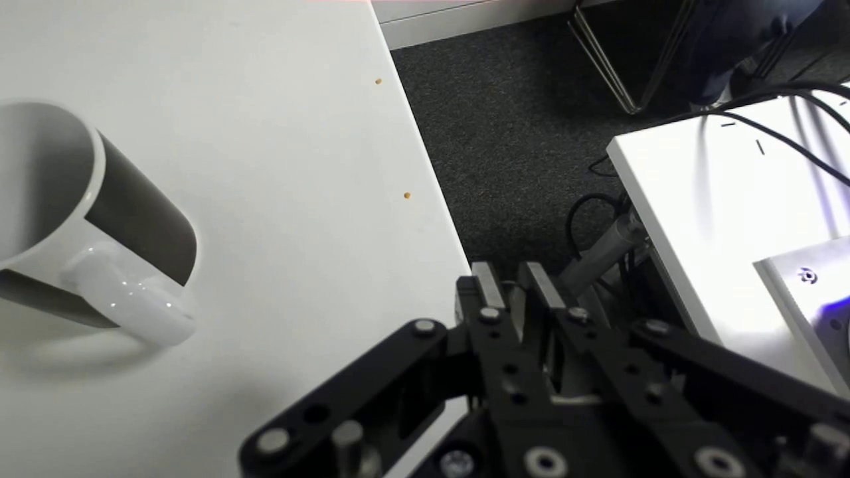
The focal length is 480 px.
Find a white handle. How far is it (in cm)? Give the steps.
Location: (131, 301)
Edge pixels: (78, 255), (181, 342)
Apparent span = sqrt((181 - 78)^2 + (342 - 255)^2) = 135 px
True span ≈ 6.4 cm
Distance = focal length * true span / apparent span = 480 * 6.4 / 135 = 22.8 cm
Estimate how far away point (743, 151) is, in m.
0.526
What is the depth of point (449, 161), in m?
1.343
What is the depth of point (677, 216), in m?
0.497
